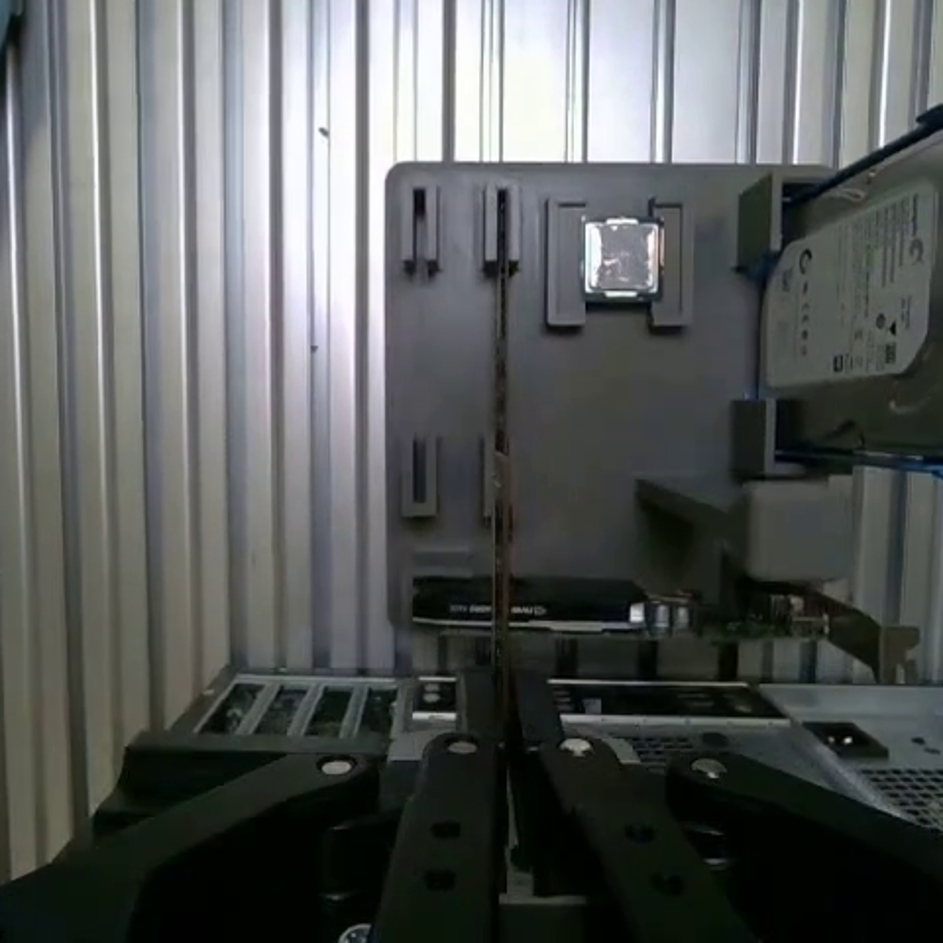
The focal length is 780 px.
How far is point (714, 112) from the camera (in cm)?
35.1
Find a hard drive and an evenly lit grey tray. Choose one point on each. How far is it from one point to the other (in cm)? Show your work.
Hard drive: pixel (887, 295), depth ≈ 25.4 cm
Evenly lit grey tray: pixel (602, 452), depth ≈ 35.6 cm
Offset across the image ≈ 8.9 cm
Depth offset = 35.6 − 25.4 = 10.2 cm
Distance = √(offset across the image² + depth offset²) = √(8.9² + 10.2²) = 13.5 cm
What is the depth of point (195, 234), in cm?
35.5
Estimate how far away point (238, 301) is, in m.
0.357
